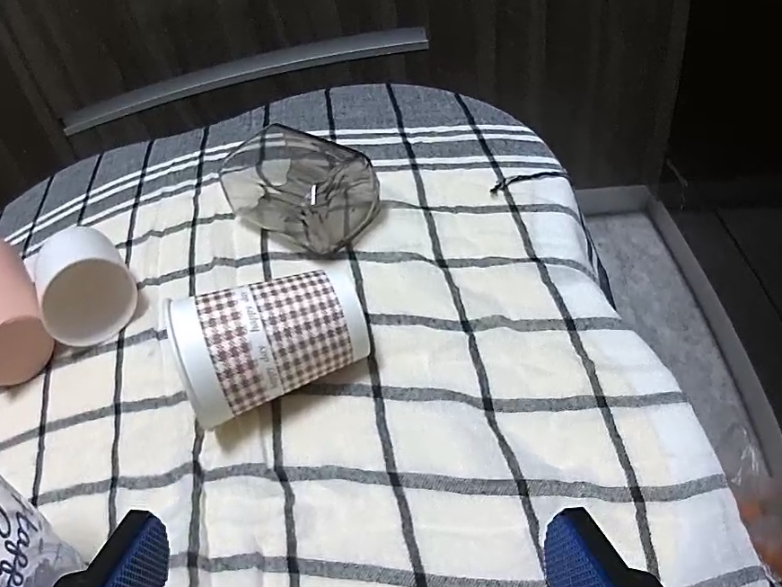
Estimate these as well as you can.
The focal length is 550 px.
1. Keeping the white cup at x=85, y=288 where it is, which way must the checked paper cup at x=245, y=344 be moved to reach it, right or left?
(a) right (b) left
b
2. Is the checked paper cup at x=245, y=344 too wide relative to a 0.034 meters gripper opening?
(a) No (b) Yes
b
